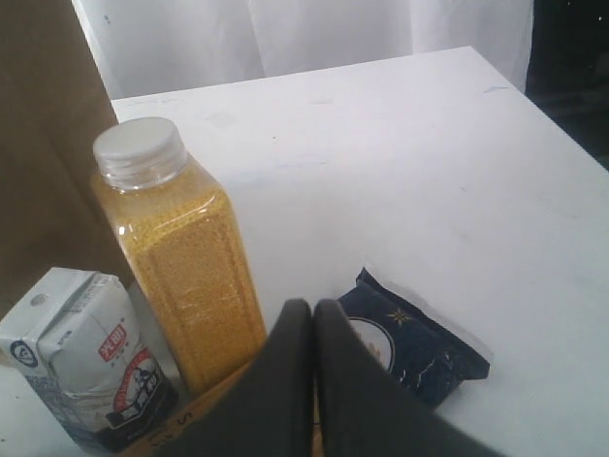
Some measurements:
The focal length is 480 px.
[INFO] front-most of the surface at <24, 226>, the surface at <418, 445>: The surface at <418, 445>
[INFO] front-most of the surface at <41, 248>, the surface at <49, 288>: The surface at <49, 288>
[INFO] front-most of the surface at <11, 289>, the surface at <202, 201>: The surface at <202, 201>
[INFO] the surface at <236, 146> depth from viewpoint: 53.1 cm
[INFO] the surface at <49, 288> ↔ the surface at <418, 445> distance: 22.1 cm
